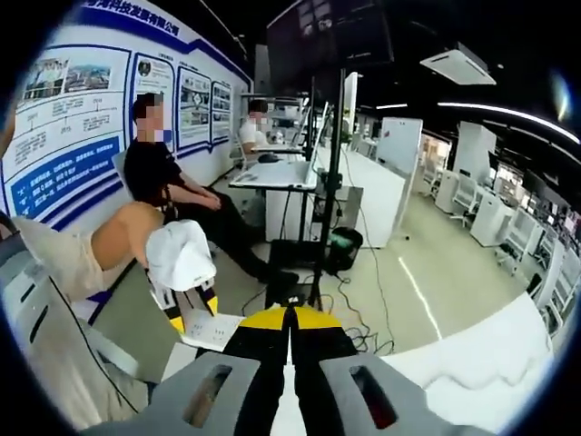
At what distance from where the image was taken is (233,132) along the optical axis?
3.893 meters

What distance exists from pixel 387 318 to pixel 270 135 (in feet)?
7.086

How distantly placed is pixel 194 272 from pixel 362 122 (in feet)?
16.734

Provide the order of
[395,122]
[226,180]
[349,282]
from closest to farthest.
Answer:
[349,282]
[395,122]
[226,180]

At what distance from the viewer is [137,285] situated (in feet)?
3.771

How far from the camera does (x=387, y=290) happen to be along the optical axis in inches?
51.69

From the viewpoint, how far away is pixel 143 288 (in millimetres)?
1147

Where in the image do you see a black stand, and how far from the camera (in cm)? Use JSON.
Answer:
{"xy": [331, 182], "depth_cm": 68.1}

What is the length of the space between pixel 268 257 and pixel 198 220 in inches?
31.36

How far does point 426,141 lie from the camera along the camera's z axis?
371.6 centimetres

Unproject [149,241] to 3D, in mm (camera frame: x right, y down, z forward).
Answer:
(-146, 21, 159)

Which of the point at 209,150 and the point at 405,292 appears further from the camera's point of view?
the point at 209,150

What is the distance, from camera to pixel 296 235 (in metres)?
1.829

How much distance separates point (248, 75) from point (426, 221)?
5.352 m

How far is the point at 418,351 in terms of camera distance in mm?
236

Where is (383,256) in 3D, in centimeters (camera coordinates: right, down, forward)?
(91.7, 34.8, 169.9)

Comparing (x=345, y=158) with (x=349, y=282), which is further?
(x=345, y=158)

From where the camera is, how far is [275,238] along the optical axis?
6.082 feet
